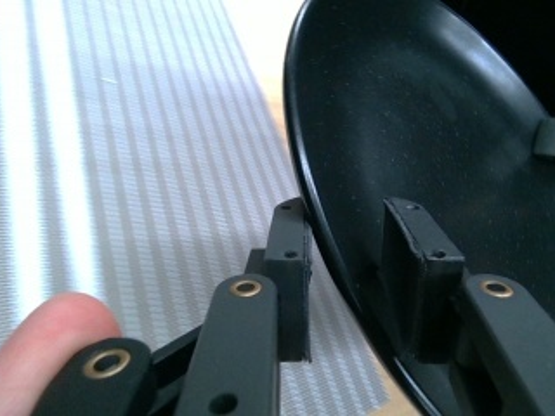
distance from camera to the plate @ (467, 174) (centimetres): 17.9
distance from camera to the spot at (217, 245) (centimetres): 24.5
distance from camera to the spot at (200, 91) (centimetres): 30.9
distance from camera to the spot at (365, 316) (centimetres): 8.8
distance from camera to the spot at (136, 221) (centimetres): 23.1
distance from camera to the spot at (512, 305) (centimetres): 6.1
